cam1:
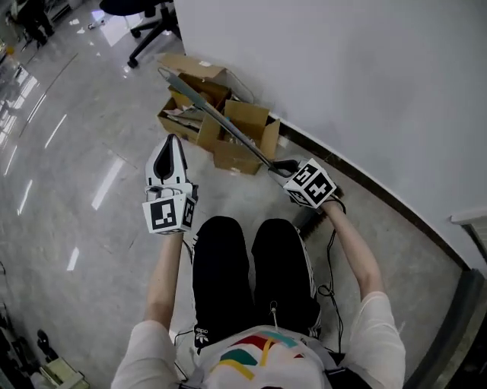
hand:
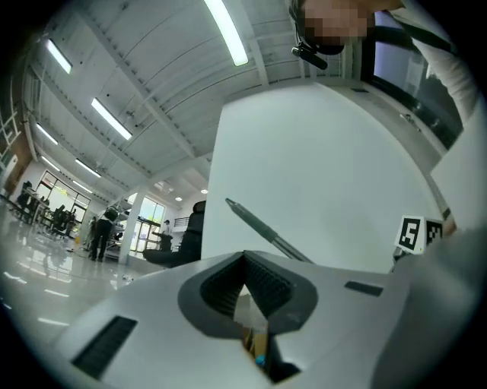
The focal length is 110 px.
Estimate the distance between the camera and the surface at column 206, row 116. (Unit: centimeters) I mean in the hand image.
Approximately 212 centimetres
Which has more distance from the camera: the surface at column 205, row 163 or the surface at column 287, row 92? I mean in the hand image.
The surface at column 205, row 163
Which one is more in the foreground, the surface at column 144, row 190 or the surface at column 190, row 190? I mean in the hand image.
The surface at column 144, row 190
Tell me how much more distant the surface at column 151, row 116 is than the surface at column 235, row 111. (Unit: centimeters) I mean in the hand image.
Approximately 58 centimetres
